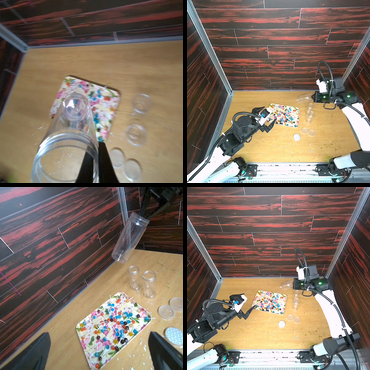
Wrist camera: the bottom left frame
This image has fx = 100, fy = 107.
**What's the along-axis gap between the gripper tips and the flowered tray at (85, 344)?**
Approx. 20.9 centimetres

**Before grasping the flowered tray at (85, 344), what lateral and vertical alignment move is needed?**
5.2 centimetres to the left / 33.4 centimetres down

